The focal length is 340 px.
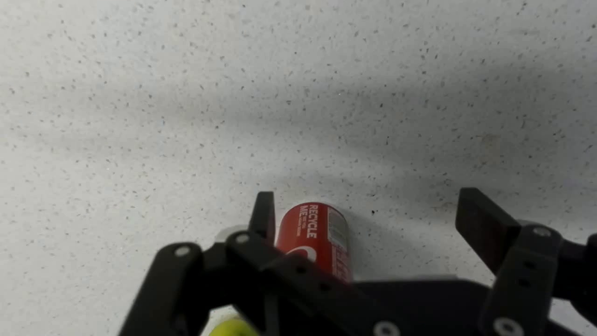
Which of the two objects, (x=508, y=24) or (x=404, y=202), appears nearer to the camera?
(x=508, y=24)

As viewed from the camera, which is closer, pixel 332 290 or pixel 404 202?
pixel 332 290

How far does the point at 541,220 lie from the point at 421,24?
0.602 feet

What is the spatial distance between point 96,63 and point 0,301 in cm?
29.2

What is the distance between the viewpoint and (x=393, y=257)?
0.296 meters

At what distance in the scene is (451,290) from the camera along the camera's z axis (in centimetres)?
8.8

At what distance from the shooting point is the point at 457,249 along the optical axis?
0.288 m

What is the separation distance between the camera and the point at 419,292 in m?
0.088

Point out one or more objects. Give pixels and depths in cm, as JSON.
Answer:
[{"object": "red can", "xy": [313, 238], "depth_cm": 23.1}]

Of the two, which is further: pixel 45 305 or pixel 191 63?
pixel 45 305

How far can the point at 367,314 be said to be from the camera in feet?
0.239

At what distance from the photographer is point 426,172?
25.9 centimetres

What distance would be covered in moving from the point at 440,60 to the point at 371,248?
16.0cm

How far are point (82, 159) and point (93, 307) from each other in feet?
0.561

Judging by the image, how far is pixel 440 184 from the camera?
26.2 cm

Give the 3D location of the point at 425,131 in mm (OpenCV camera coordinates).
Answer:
(89, -23, 245)

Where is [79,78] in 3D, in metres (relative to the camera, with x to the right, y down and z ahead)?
(-0.158, -0.061, 0.243)

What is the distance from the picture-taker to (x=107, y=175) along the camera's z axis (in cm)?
27.7
